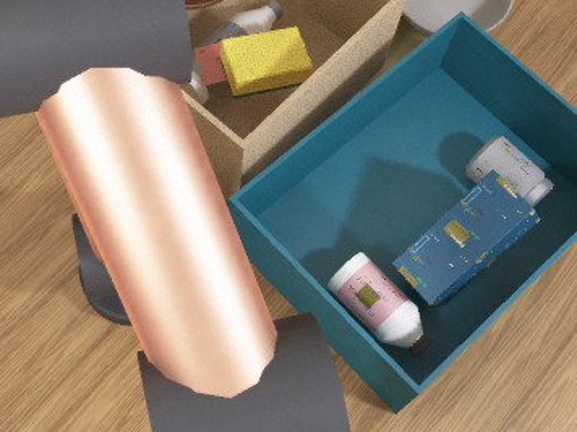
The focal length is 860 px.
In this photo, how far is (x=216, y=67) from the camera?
1.106 meters

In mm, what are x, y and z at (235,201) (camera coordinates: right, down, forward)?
(-60, -17, 978)

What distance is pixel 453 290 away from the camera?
3.343ft

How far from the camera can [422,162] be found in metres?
1.151

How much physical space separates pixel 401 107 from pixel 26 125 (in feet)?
1.656

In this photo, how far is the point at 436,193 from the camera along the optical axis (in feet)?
3.725

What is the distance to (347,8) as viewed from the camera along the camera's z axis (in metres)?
1.153

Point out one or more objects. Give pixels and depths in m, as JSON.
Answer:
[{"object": "box", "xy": [465, 240], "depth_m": 0.978}, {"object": "sponge", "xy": [264, 62], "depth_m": 1.055}, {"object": "jar", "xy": [511, 169], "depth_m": 1.084}]

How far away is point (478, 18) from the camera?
124.2cm

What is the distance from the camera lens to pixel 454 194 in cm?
113.7

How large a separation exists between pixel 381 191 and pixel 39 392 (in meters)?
0.495

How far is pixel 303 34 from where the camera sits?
121.4 centimetres

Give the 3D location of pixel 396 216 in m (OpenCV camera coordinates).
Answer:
(0.139, 0.000, 1.117)
